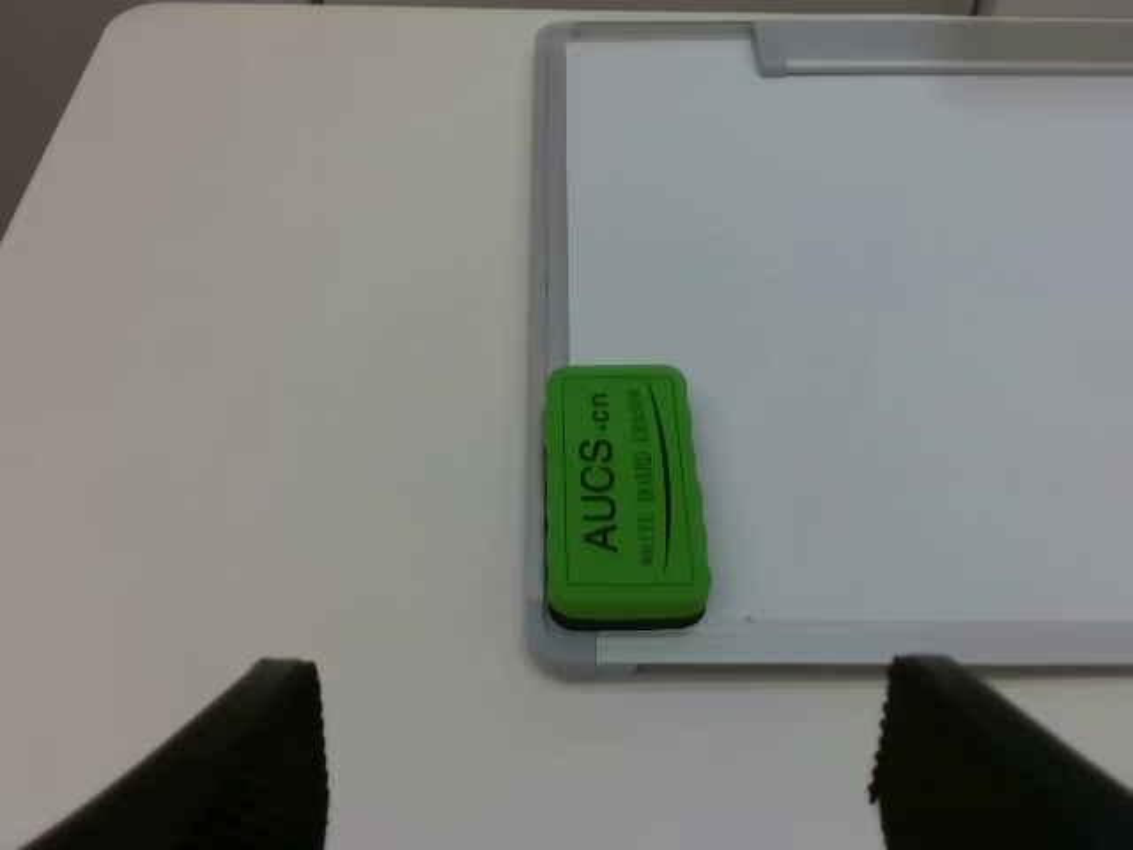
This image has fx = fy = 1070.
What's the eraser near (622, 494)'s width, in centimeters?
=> It's about 6.0 centimeters across.
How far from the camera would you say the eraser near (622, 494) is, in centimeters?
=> That's 41.4 centimeters.
